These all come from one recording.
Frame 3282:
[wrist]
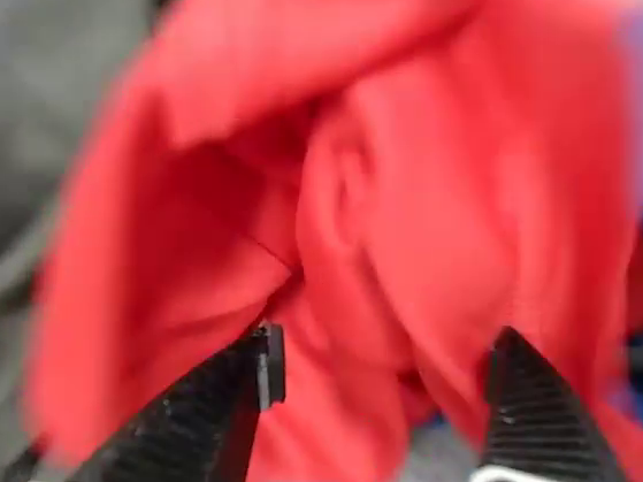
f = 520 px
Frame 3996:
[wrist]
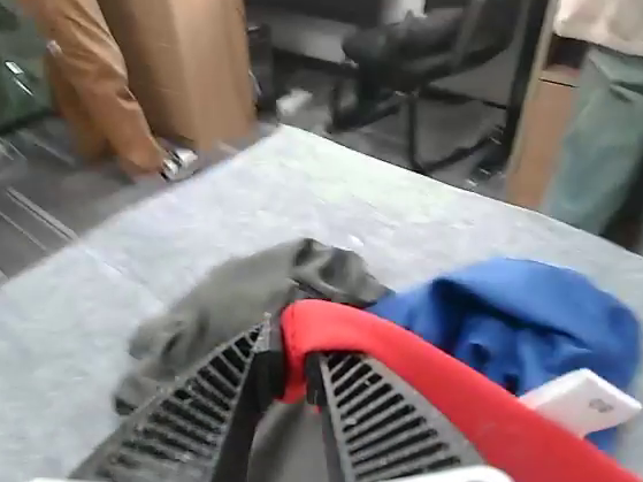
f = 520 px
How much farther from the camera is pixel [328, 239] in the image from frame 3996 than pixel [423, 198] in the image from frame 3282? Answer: 36.7 cm.
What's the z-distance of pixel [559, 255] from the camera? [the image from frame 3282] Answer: 12.3 cm.
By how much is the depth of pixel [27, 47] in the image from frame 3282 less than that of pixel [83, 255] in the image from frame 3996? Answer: 32.6 cm.
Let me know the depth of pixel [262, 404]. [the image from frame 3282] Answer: 11.7 cm.
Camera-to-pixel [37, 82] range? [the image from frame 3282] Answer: 13.7 cm.
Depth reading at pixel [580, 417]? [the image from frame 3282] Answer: 8.9 cm.
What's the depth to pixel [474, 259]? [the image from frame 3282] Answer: 11.7 cm.
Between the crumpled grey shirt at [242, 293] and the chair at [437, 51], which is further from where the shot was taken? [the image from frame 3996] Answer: The chair.
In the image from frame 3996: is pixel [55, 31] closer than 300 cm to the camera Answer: Yes.
